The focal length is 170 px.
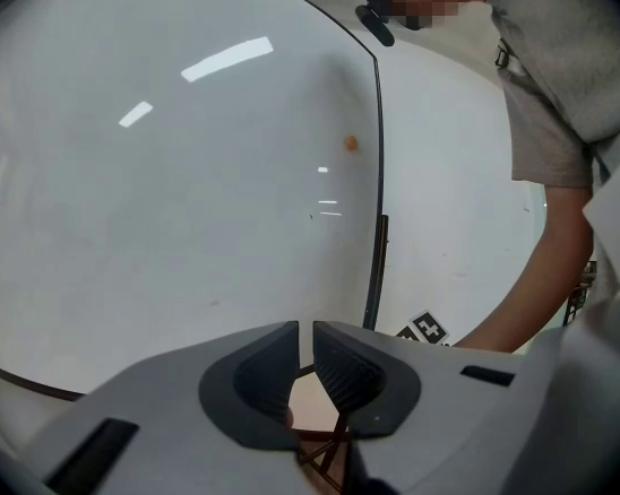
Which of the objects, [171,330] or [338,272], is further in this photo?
[338,272]

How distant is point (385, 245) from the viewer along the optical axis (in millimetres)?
393

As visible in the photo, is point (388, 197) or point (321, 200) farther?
point (388, 197)

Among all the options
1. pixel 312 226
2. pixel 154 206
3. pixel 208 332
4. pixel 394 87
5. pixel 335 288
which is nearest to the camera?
pixel 154 206

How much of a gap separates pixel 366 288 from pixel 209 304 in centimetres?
31.9

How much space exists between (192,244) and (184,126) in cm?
14.0

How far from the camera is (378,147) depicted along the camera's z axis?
0.377m

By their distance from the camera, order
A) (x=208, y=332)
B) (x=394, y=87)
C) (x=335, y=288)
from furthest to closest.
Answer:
(x=394, y=87), (x=335, y=288), (x=208, y=332)

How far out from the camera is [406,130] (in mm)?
592

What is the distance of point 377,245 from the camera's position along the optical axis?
1.265 ft

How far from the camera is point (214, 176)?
0.177m

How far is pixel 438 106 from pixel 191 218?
1109 mm

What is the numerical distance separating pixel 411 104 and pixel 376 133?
1.767ft

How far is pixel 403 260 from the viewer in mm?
570

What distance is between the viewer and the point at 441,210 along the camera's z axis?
58.6cm

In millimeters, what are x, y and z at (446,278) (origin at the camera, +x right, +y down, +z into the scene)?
(570, 138, 600)

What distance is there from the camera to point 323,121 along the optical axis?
26.5 centimetres

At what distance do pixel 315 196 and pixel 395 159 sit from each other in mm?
501

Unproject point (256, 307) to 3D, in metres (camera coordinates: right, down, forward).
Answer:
(-0.074, 0.084, 0.225)

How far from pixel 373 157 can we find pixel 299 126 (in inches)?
8.57

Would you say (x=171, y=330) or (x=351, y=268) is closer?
(x=171, y=330)

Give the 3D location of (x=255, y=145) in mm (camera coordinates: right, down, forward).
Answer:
(-74, -137, 200)

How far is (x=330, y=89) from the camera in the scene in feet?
0.883
